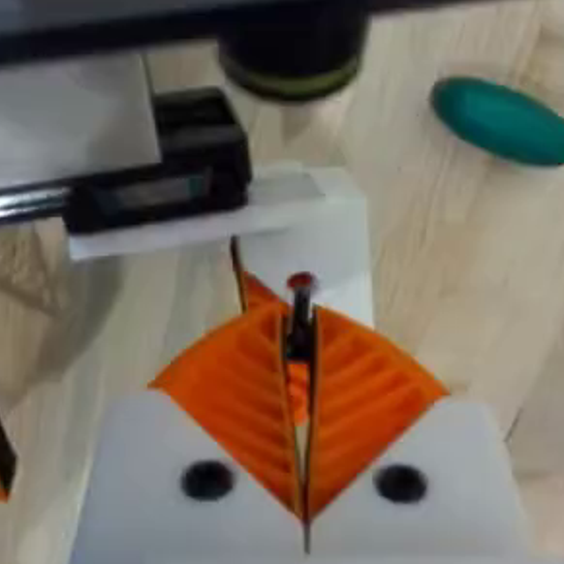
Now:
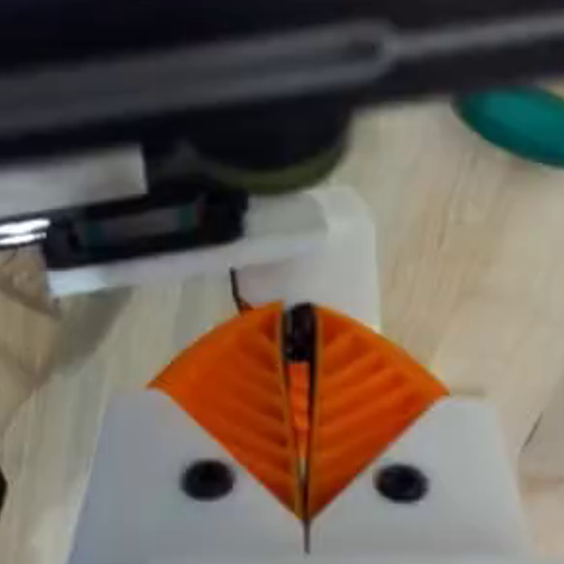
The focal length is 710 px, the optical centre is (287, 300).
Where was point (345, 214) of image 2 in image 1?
[340, 189]
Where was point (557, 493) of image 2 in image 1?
[539, 485]
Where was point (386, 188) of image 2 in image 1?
[370, 189]
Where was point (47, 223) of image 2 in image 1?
[67, 192]
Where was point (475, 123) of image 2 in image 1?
[454, 123]
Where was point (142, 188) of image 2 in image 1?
[156, 157]
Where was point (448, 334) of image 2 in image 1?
[431, 329]
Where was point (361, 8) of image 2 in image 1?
out of view
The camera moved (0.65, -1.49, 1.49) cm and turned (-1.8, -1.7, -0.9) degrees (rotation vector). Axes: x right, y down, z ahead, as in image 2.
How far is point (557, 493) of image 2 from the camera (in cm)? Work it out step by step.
Match in image 1: (539, 485)
Lens distortion: small
Without the rotation = (539, 485) rotated by (1.8, 1.7, 0.9) degrees = (558, 467)
Disparity in y = 467 - 493 = -26 px
Pixels from centre = 467 - 300 = 167 px
Depth = (focal length * move down - pixels from centre * move ahead) / disparity = (710 * (-1.49) - 167 * 1.49) / (-26) = (-1057.9 - 248.83) / (-26) = -1306.73 / (-26) = 50.3 cm
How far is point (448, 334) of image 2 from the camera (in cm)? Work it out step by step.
Match in image 1: (431, 329)
Lens distortion: small
Without the rotation = (431, 329) rotated by (1.8, 1.7, 0.9) degrees = (453, 309)
Disparity in y = 309 - 334 = -25 px
Pixels from centre = 309 - 300 = 9 px
Depth = (focal length * move down - pixels from centre * move ahead) / disparity = (710 * (-1.49) - 9 * 1.49) / (-25) = (-1057.9 - 13.41) / (-25) = -1071.31 / (-25) = 42.9 cm
